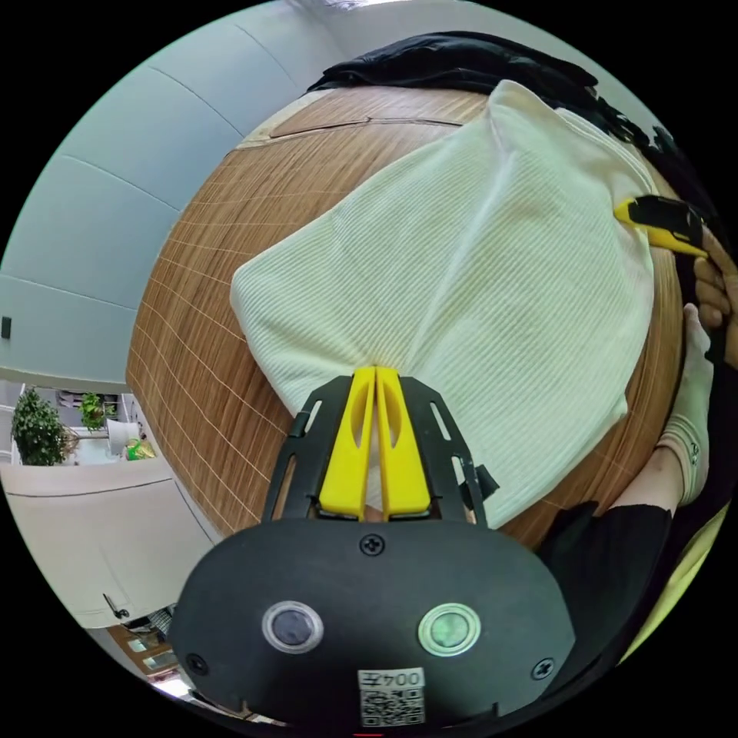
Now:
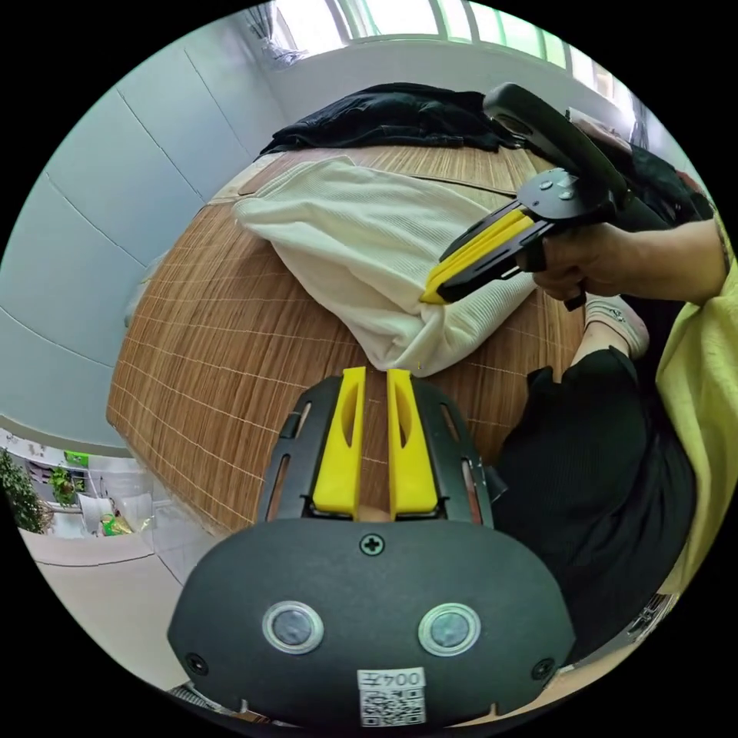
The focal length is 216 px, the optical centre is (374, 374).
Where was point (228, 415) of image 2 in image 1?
[217, 429]
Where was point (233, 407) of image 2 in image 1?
[221, 423]
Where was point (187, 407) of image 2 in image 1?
[185, 401]
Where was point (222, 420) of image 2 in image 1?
[212, 431]
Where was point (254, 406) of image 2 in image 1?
[239, 432]
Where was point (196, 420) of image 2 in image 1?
[192, 419]
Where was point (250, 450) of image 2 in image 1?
[235, 474]
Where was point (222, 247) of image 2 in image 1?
[236, 205]
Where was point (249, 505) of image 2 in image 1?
[233, 517]
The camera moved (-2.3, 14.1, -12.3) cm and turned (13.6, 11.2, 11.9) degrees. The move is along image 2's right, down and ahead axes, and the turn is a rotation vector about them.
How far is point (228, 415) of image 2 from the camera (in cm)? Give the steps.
In image 1: (217, 429)
Lens distortion: too large to triangulate
Depth ≈ 33.9 cm
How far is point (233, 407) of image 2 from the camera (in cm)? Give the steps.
In image 1: (221, 423)
Lens distortion: too large to triangulate
Depth ≈ 34.2 cm
